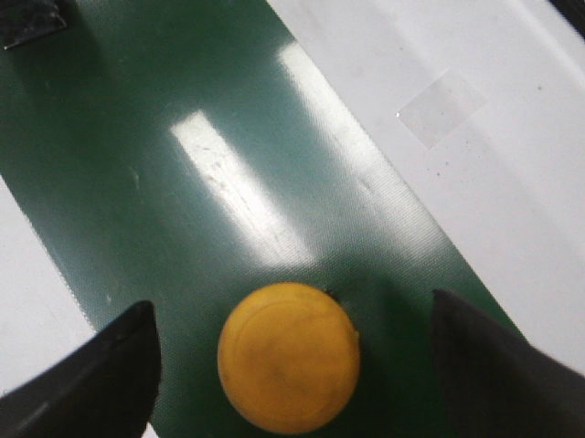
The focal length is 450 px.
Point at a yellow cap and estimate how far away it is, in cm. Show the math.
Pixel: (287, 357)
Edge pixels: (217, 358), (359, 358)
Size in pixels = 359 − 217 = 142 px
True size ≈ 4.4 cm
Distance = focal length × true size / size in pixels = 450 × 4.4 / 142 = 13.9 cm
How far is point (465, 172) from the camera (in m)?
0.27
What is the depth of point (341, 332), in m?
0.14
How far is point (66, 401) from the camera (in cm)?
7.2
